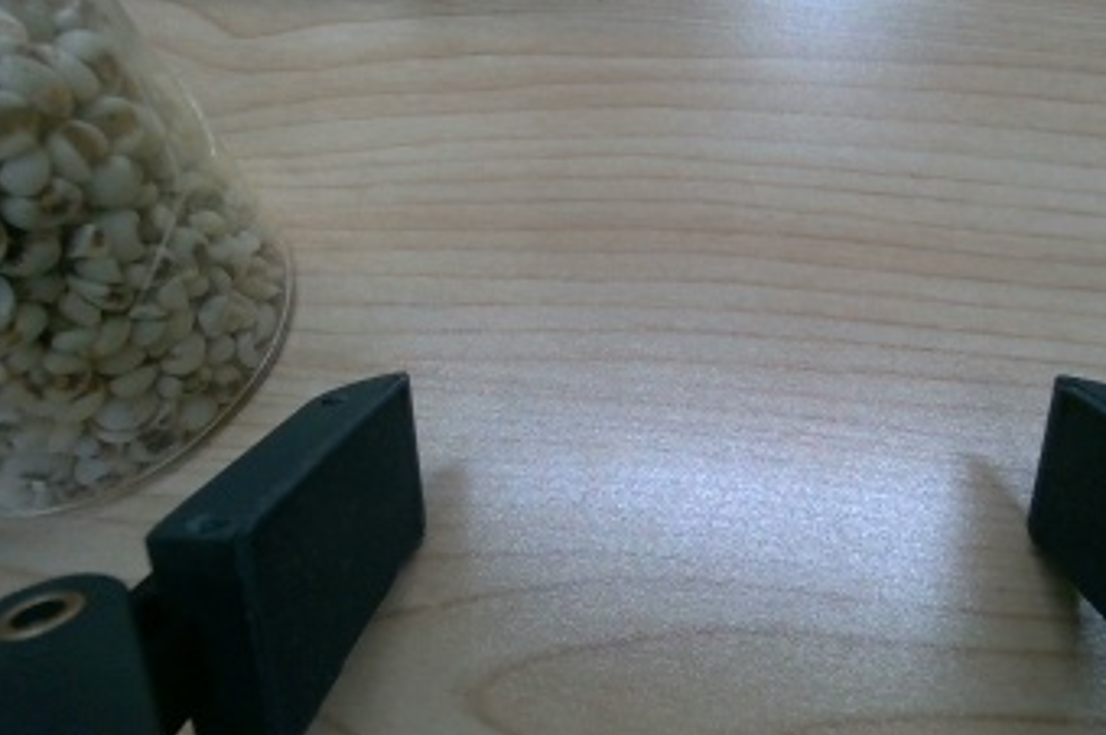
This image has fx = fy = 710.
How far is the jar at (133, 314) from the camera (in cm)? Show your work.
Actual size ≈ 5.9 cm
Edges: (133, 34), (133, 482)
Size in pixels = 482 − 34 = 448 px
Distance from the camera = focal length × actual size ÷ size in pixels = 710 × 5.9 ÷ 448 = 9.4 cm
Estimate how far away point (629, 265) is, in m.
0.121
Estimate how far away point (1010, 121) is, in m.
0.136
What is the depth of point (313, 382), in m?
0.111
